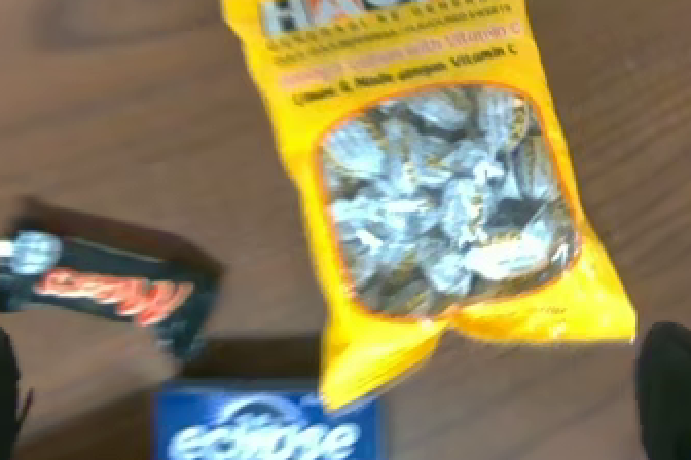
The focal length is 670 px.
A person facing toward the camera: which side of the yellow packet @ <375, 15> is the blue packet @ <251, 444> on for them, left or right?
right

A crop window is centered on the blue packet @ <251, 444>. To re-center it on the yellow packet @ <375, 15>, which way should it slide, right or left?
right

